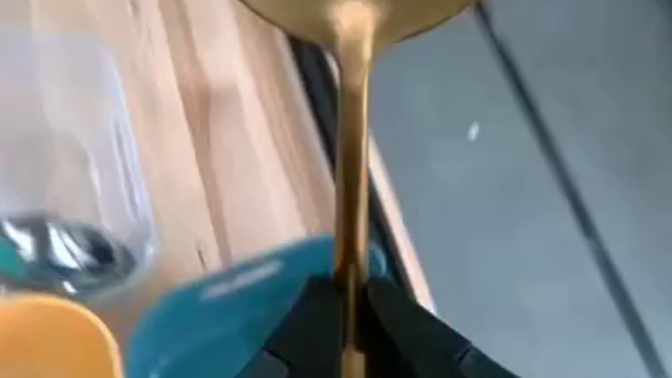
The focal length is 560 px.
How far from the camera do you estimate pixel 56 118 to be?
1.110ft

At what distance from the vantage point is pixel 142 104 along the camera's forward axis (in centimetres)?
36.8

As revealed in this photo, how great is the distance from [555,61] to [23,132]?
2.174 m

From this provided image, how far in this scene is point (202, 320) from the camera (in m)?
0.279

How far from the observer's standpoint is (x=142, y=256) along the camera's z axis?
1.062ft

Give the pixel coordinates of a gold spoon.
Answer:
(348,97)

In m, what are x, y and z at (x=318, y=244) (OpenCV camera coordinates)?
(-0.009, 0.028, 0.286)

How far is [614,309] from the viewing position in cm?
175.7

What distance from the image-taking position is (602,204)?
194.1cm

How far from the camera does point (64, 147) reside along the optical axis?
33.3cm

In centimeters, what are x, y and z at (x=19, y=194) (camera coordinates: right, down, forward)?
(-18.2, 0.3, 30.9)

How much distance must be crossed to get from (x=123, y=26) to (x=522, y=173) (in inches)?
64.89

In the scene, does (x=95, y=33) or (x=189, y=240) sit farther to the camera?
(x=95, y=33)

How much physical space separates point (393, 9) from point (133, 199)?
270mm

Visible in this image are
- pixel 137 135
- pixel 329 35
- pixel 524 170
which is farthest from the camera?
pixel 524 170

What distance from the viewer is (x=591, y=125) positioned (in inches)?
82.97

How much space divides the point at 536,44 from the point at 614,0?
0.675 m

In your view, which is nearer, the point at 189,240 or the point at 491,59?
the point at 189,240
